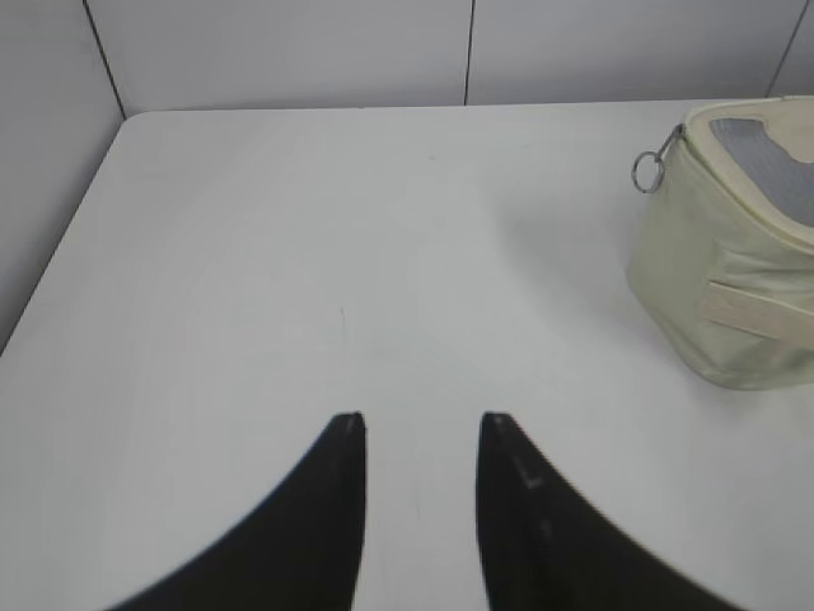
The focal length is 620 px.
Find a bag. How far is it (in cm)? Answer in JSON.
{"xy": [730, 256], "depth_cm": 37.4}
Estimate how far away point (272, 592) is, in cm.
6.4
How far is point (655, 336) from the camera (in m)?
0.477
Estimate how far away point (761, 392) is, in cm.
44.2
